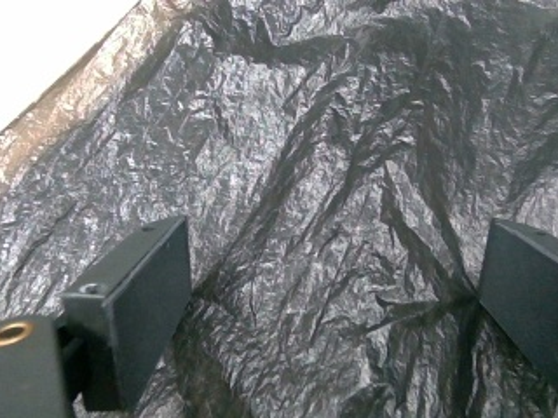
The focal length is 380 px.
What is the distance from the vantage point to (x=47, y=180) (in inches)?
4.90

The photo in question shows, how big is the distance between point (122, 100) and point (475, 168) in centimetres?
12.5

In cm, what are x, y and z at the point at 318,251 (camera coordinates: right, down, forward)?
(1.2, 1.2, 11.0)

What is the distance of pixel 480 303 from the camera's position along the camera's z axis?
10.2 cm

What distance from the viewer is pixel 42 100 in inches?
5.55

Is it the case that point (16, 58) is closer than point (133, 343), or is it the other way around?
point (133, 343)

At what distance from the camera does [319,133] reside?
0.130 metres

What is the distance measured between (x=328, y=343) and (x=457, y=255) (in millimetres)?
46

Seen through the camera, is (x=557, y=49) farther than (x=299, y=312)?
Yes

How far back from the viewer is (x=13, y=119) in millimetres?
137

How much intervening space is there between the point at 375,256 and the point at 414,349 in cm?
2.7

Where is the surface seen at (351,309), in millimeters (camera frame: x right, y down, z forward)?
(20, 27, 103)

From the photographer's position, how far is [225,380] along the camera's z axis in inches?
3.85

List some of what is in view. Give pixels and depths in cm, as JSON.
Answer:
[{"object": "bag", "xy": [321, 131], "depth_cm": 13.0}]

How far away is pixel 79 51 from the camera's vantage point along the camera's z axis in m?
0.154

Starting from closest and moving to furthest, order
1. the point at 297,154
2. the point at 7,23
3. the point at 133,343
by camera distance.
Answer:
the point at 133,343 < the point at 297,154 < the point at 7,23

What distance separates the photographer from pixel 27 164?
0.417ft

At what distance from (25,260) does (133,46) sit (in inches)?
3.58
